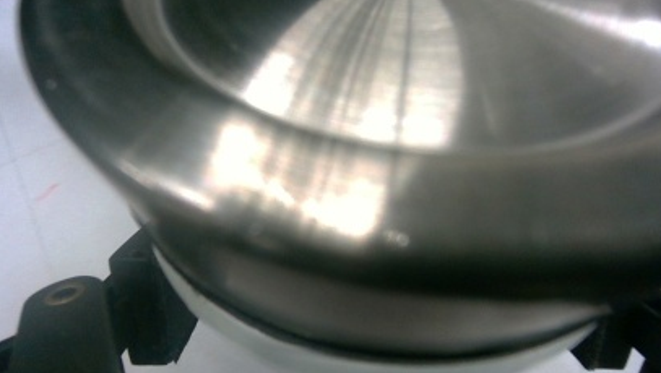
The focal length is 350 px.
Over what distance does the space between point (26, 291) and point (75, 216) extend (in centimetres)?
4.0

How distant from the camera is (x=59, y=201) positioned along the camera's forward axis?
0.615 ft

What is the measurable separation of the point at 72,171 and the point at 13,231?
0.041 meters

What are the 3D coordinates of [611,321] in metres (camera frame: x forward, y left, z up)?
(0.069, -0.055, -0.026)

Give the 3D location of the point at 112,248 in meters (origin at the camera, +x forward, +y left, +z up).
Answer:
(0.169, 0.106, -0.030)

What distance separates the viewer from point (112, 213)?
0.597ft

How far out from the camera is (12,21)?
1.006 ft

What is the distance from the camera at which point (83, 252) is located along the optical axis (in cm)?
16.8

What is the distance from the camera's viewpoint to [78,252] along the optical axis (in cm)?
16.9

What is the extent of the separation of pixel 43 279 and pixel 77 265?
0.015m

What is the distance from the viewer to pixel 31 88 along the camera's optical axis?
0.249m

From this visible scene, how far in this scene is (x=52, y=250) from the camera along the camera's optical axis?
0.169 metres

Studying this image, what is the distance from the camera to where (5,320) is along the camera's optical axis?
0.148 meters
